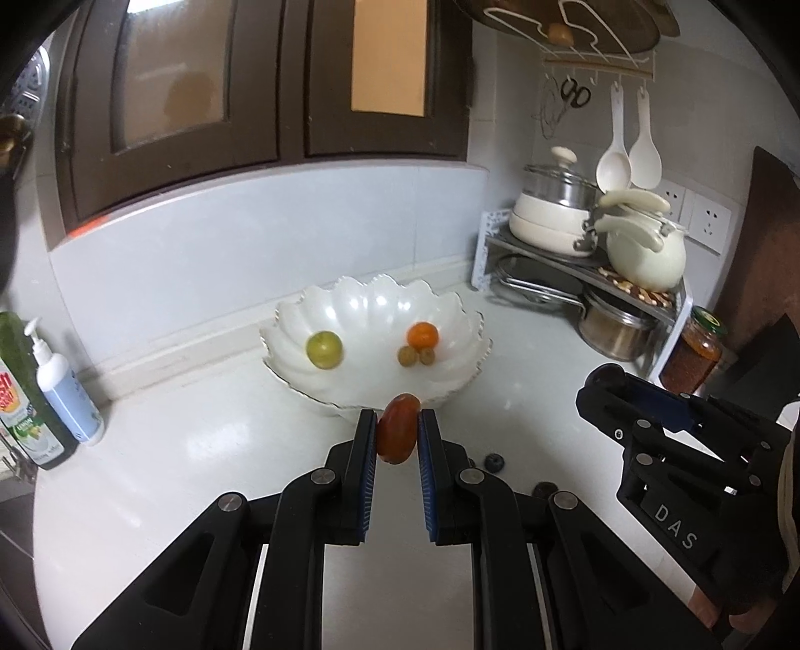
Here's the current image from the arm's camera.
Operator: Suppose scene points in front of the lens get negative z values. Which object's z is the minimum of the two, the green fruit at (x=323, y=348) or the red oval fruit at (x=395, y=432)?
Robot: the green fruit
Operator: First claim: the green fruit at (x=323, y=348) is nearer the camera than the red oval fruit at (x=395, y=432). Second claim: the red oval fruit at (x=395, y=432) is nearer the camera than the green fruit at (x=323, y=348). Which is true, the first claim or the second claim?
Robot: the second claim
